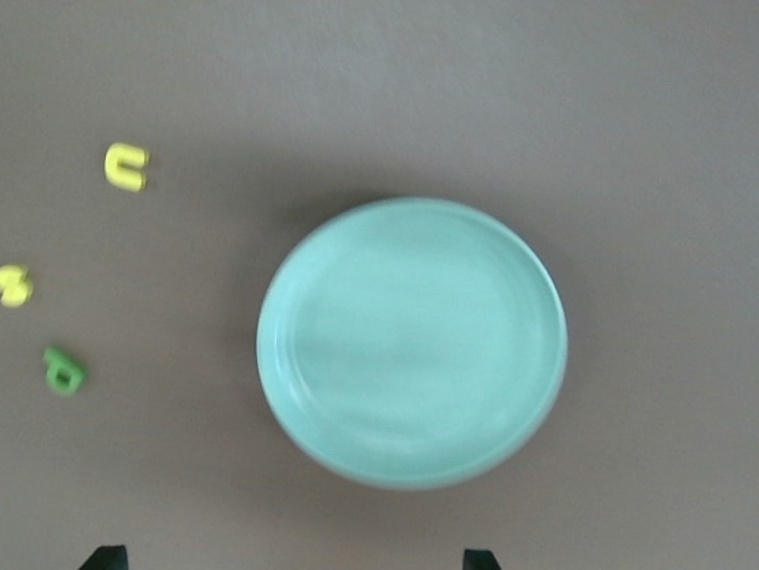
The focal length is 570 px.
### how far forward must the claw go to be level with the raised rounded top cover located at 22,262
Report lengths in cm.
Raised rounded top cover not visible.

